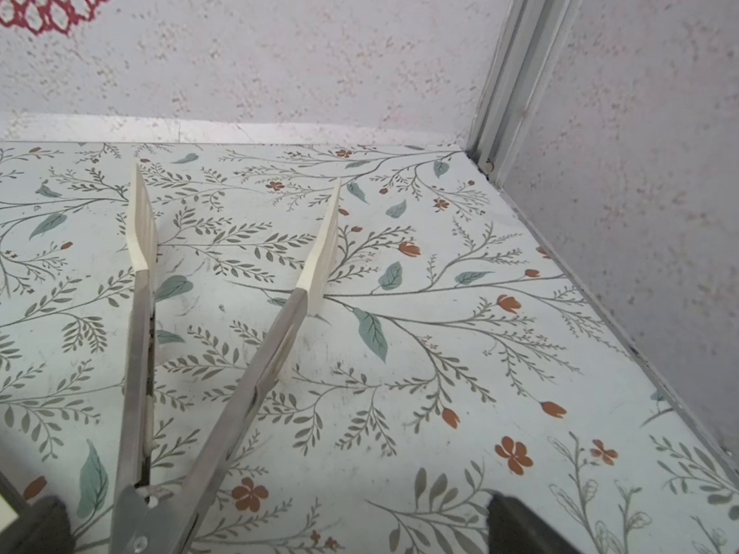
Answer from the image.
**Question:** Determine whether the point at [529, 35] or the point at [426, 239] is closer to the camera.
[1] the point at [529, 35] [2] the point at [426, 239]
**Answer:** 2

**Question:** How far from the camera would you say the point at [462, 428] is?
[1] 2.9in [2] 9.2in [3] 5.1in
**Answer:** 2

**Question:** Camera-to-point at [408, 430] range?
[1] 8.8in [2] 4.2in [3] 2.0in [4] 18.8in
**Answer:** 1

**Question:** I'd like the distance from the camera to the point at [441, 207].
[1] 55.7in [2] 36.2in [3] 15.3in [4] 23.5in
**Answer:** 3

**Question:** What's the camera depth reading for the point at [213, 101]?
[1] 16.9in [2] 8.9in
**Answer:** 1

